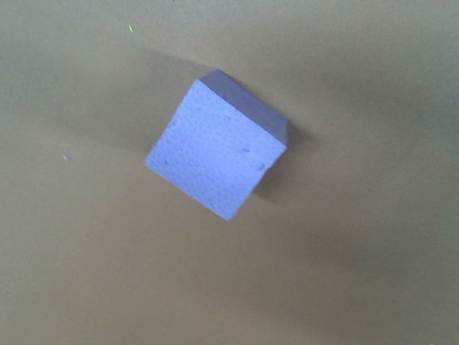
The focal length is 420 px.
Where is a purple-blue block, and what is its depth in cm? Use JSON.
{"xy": [220, 142], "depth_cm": 23.3}
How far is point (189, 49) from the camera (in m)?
0.27
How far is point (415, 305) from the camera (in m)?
0.34
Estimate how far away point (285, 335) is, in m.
0.37
